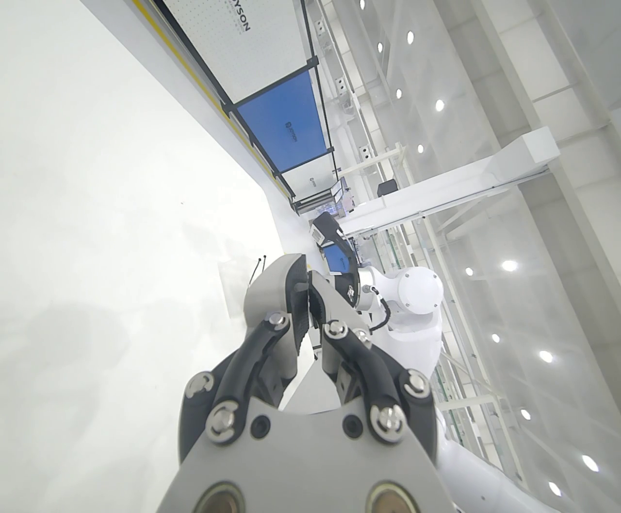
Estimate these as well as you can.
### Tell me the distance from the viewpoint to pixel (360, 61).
roughly 439.8 cm

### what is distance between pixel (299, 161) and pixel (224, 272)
roughly 250.1 cm

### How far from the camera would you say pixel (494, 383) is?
roughly 391.8 cm

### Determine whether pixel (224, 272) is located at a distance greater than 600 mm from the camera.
no

